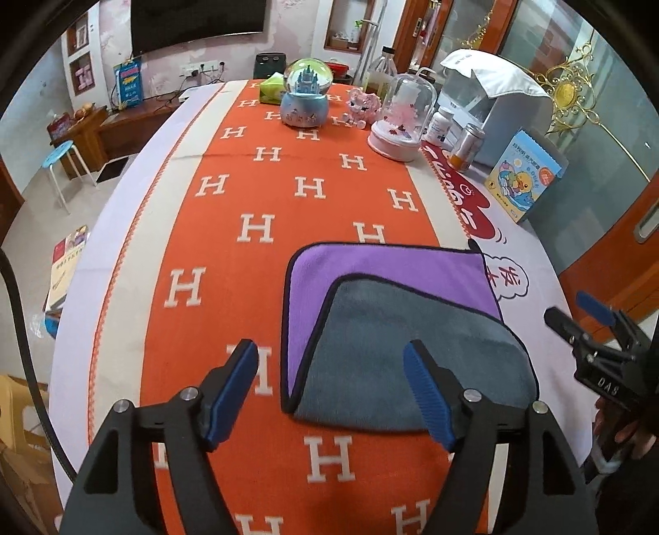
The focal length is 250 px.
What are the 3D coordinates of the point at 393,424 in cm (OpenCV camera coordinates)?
(5.9, 13.2, 19.6)

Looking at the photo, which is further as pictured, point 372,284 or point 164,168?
point 164,168

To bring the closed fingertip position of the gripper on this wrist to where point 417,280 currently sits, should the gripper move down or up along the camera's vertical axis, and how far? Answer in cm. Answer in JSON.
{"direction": "up", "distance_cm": 3.3}

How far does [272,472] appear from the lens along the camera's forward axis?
0.574 feet

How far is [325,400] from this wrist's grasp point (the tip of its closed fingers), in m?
0.093

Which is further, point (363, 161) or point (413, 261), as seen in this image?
point (363, 161)

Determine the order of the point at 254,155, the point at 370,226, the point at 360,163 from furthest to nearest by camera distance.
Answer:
the point at 360,163
the point at 254,155
the point at 370,226

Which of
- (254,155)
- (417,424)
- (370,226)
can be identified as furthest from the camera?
(254,155)

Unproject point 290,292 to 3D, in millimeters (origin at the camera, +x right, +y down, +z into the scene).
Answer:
(-39, 15, 264)

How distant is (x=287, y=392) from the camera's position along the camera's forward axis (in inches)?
8.40

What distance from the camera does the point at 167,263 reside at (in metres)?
0.262

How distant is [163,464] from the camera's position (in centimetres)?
15.3

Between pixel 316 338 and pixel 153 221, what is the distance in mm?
276

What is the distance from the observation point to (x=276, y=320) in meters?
0.252

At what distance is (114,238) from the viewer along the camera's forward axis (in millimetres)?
264

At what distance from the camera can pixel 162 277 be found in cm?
25.1

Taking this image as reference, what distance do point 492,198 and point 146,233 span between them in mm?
653

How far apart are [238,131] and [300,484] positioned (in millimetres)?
569

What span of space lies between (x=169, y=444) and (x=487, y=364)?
30.3 centimetres

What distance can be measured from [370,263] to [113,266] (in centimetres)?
33.8

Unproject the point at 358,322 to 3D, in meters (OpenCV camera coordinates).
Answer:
(0.031, 0.044, 0.252)

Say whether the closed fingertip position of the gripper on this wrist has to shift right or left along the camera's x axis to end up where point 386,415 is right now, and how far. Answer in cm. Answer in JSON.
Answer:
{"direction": "right", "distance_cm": 5.2}

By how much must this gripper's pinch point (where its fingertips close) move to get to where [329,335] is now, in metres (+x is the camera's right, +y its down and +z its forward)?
(0.001, 0.020, 0.110)

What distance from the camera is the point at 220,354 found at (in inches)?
8.83

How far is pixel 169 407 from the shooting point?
0.208ft

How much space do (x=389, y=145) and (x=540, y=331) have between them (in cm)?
42.8

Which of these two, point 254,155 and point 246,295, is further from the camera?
point 254,155
